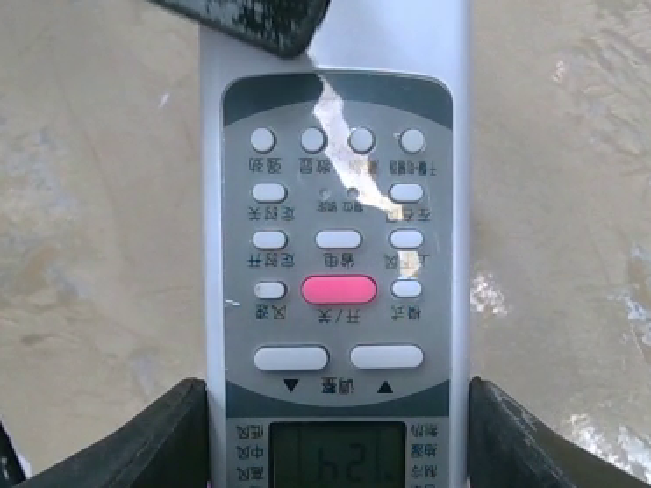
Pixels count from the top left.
Prompt: Which of these two is further from the camera: the surface at x=416, y=209, the surface at x=613, y=348?
Response: The surface at x=613, y=348.

Prompt: Let me know the depth of the surface at x=509, y=188. In inches, please.
Response: Looks like 11.5 inches.

Prompt: Check: the surface at x=546, y=304 nearer than 15 inches to camera? Reply YES or NO.
Response: YES

Prompt: How far apart are the surface at x=186, y=272 and the surface at x=148, y=248 in real space, point to point? In inches, please.
Response: Somewhere around 0.9 inches.

Prompt: Along the viewing direction, how far away is the surface at x=148, y=248? In inches, please.
Response: Maybe 12.8 inches.

Prompt: depth from camera for the surface at x=134, y=441
In inches, please.
Response: Maybe 4.1 inches.

